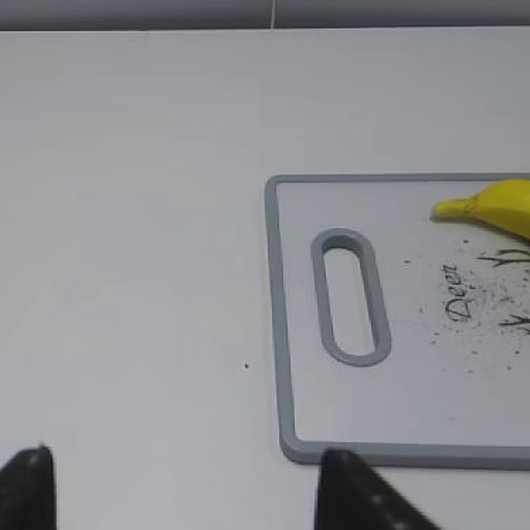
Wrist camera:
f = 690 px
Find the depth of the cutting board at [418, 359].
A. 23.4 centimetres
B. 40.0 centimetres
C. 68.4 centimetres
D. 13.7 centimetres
B
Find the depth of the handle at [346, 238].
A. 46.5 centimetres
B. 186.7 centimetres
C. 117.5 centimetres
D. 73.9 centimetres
A
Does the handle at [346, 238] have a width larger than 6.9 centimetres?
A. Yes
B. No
B
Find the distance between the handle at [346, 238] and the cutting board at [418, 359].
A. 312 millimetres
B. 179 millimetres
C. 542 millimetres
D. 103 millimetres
D
